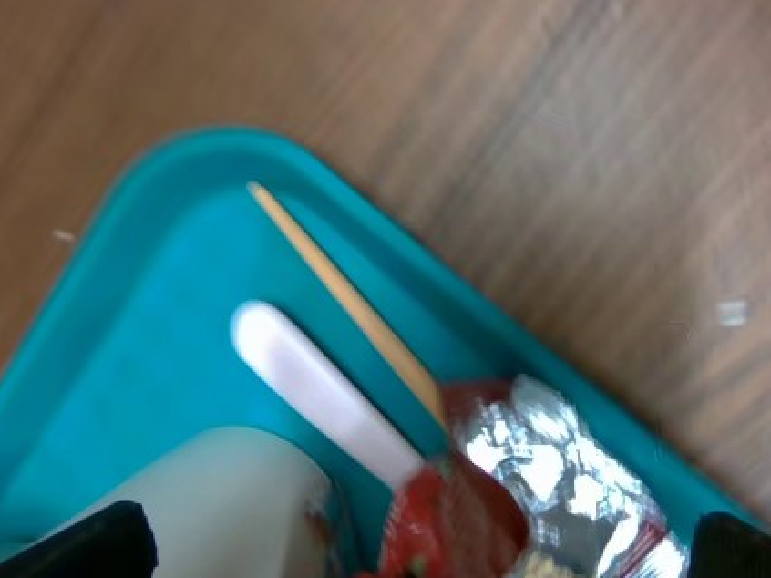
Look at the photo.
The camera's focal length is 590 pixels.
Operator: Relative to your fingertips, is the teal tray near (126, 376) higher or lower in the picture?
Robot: Higher.
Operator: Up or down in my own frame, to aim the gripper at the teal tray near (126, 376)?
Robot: Down.
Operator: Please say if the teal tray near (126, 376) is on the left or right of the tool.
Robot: Left.
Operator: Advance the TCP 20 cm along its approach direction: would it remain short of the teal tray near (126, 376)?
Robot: No
